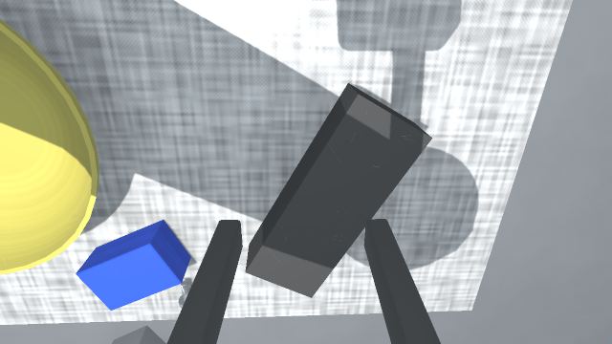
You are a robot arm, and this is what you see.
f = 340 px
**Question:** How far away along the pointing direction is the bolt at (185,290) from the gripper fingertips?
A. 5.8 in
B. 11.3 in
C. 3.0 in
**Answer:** C

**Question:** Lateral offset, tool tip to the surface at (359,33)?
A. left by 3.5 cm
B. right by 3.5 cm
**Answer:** B

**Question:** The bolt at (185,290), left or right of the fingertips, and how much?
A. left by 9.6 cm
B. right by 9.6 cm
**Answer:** A

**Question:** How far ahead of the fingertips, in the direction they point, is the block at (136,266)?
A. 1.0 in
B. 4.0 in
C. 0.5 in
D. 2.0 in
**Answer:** D

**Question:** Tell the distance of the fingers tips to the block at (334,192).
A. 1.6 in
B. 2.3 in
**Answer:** B

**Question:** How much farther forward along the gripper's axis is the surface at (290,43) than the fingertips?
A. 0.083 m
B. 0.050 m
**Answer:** A

